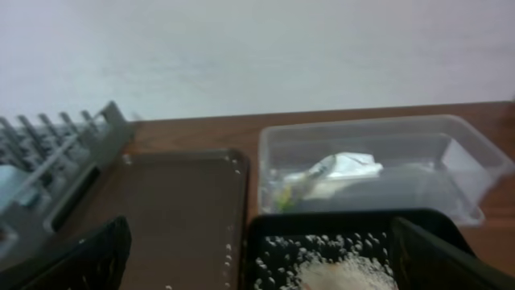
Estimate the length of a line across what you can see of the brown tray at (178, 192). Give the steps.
Real size ~ 30.5 cm
Opposite edges: (67, 219), (245, 219)
Size in the image = 245 - 67 = 178 px
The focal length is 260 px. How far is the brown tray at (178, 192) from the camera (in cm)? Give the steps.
Depth = focal length * real size / size in the image = 260 * 30.5 / 178 = 44.6 cm
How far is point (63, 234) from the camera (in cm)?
41.8
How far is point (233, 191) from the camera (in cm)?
46.4
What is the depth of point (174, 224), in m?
0.419
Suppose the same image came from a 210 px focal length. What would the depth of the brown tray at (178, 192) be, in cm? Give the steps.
Depth = focal length * real size / size in the image = 210 * 30.5 / 178 = 36.0 cm
